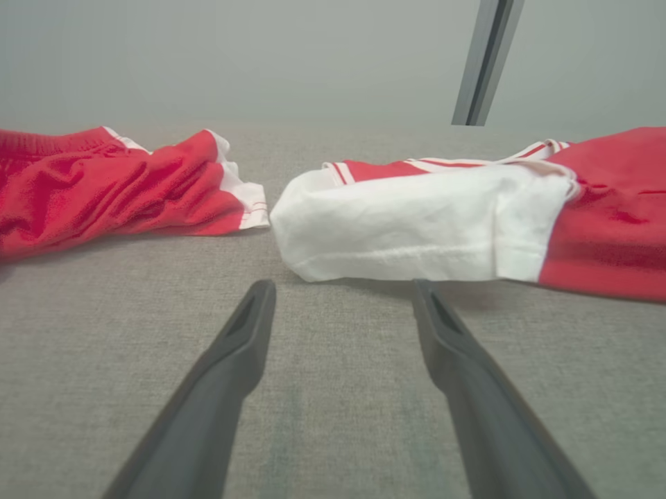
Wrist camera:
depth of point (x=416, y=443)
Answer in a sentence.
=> The range from the camera to point (x=416, y=443) is 12.4 cm.
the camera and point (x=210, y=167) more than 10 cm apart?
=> yep
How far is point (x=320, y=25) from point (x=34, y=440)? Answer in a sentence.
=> Measured point to point, point (x=320, y=25) and point (x=34, y=440) are 61.3 cm apart.
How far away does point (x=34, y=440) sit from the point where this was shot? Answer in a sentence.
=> The camera sees point (x=34, y=440) at a depth of 12.6 cm.
